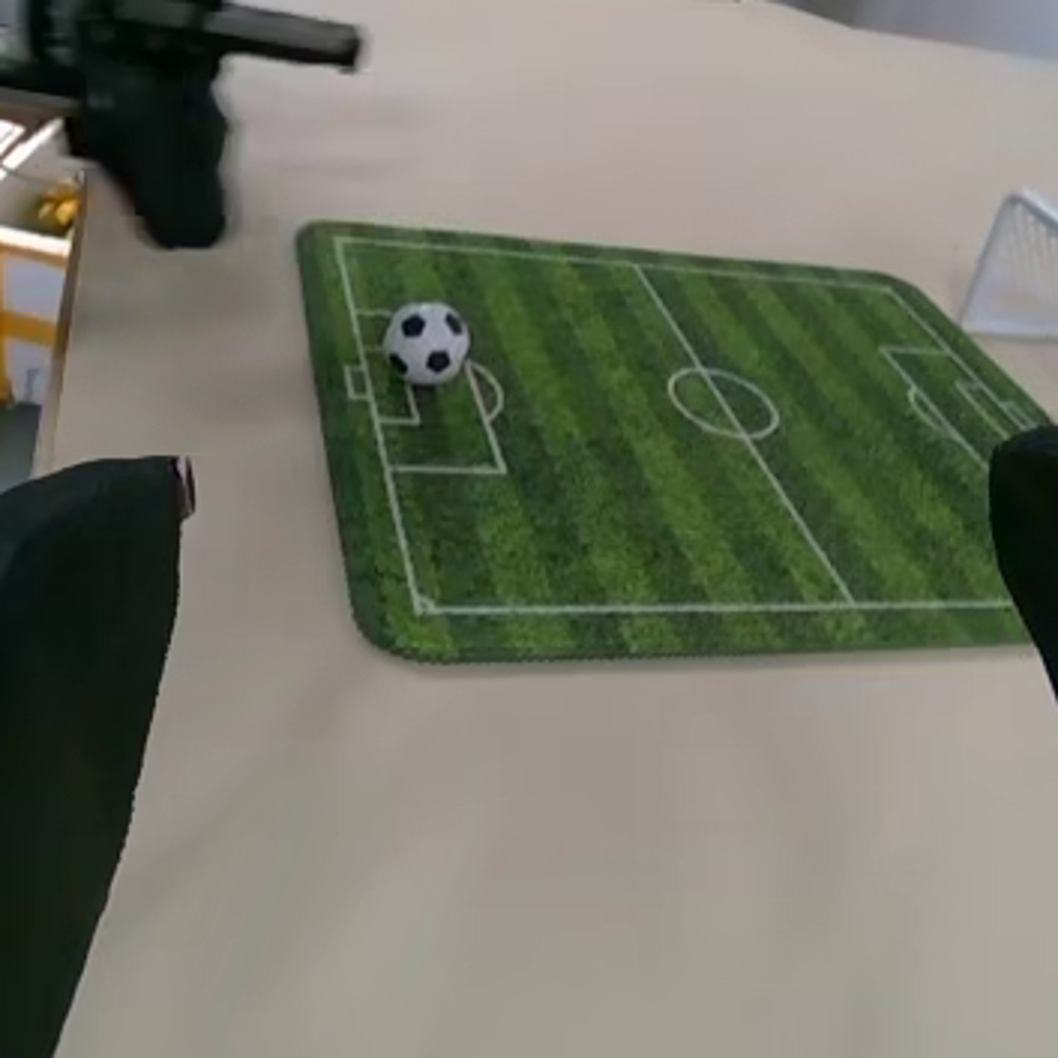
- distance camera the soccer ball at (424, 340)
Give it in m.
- 0.309 m
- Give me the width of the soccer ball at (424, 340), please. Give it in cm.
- 2.2 cm
